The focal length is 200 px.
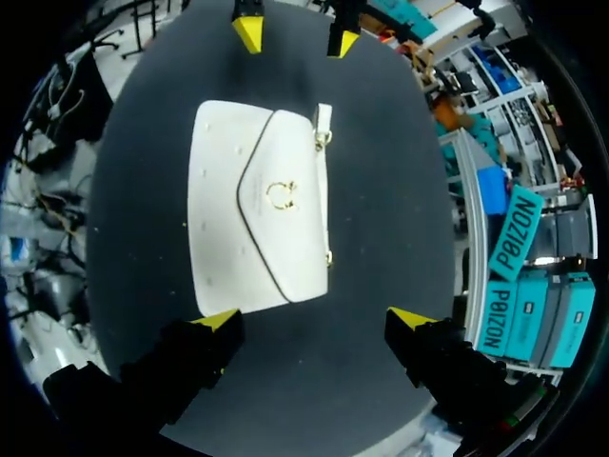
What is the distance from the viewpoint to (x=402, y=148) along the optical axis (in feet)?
1.128

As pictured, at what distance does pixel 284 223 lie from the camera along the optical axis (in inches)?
6.89

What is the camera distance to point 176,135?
177 millimetres

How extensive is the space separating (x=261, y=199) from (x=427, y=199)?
0.348m

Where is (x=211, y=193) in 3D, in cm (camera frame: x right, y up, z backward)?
(-8.5, 3.5, -14.8)

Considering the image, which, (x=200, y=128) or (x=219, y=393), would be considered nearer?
(x=200, y=128)

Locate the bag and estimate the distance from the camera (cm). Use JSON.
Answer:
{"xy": [263, 205], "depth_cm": 16.6}

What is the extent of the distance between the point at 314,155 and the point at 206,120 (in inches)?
4.70

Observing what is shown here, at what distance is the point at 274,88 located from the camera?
23.5cm

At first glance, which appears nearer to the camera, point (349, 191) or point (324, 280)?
point (324, 280)

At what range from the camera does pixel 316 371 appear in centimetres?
23.7

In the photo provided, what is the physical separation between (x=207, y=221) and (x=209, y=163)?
0.050 meters

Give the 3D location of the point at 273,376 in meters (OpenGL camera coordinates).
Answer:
(-0.053, -0.180, -0.211)

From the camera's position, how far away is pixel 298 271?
7.07 inches

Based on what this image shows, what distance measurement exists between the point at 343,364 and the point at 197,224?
268 mm

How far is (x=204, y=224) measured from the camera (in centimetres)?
14.5

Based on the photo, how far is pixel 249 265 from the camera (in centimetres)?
16.1

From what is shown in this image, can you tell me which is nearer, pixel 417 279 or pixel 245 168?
pixel 245 168
